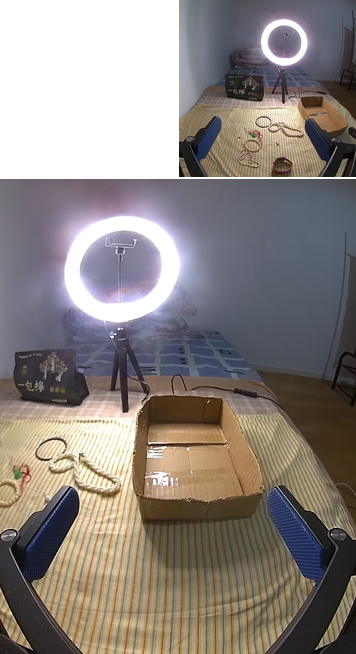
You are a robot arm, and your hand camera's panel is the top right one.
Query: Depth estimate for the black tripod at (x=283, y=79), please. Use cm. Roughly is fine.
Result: roughly 59 cm
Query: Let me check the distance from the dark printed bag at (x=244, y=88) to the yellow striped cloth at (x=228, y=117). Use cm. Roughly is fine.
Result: roughly 20 cm
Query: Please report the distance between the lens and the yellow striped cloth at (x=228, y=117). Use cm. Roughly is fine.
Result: roughly 46 cm
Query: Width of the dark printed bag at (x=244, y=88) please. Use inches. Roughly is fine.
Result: roughly 6 in
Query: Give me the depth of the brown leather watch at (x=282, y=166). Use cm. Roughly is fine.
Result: roughly 25 cm
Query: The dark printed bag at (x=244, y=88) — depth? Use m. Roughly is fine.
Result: roughly 0.59 m
